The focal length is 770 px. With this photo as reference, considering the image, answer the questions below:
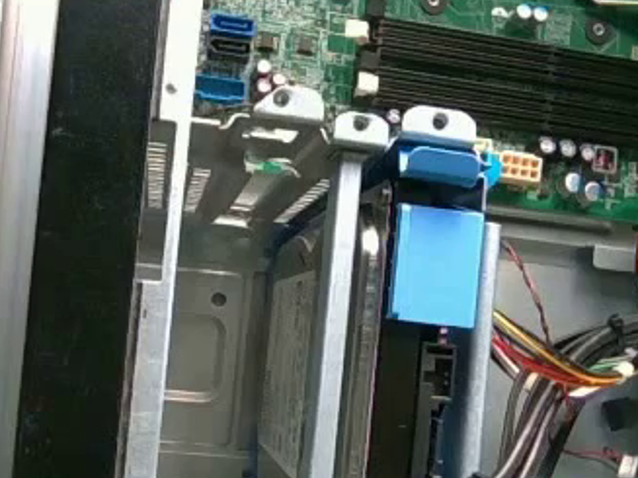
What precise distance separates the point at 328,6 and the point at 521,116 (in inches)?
3.64

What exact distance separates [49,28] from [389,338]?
0.222m

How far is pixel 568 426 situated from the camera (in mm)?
347

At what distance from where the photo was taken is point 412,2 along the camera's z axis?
33.8 cm

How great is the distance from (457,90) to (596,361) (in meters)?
0.123

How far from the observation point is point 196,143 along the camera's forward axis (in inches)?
7.40

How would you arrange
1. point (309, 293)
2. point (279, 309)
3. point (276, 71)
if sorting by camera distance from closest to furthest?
point (309, 293) < point (279, 309) < point (276, 71)

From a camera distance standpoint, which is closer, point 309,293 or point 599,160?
point 309,293

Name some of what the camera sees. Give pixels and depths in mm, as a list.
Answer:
- disk (408,416): 177 mm
- blue bracket (439,250): 177 mm

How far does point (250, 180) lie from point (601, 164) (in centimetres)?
18.0

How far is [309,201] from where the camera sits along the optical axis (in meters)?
0.262

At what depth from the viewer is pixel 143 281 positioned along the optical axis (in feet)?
0.499

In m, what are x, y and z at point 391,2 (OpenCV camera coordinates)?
(0.029, -0.097, 0.336)

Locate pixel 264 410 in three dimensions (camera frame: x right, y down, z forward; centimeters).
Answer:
(-2.1, 6.5, 28.6)

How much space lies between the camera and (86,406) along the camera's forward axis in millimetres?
141

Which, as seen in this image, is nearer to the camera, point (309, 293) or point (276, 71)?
point (309, 293)

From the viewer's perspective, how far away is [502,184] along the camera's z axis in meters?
0.338

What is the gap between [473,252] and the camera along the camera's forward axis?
0.179 metres
